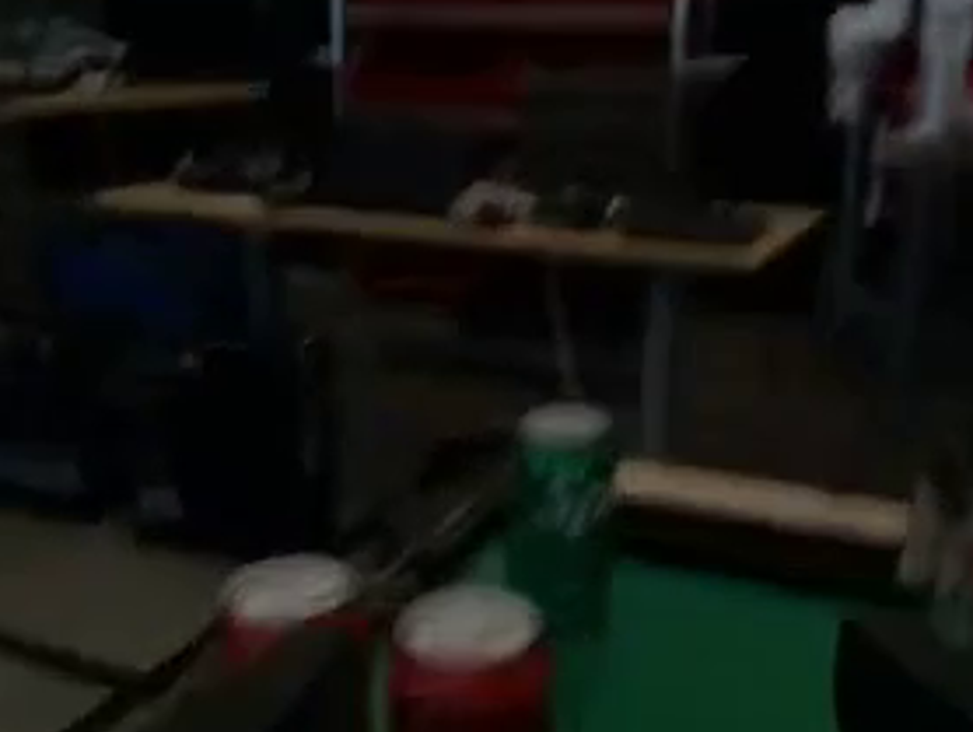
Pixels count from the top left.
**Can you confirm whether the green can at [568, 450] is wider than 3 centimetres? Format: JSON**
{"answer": true}

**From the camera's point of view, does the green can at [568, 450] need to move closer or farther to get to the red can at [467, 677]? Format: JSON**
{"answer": "closer"}

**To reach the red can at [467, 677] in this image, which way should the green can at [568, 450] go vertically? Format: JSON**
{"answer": "down"}

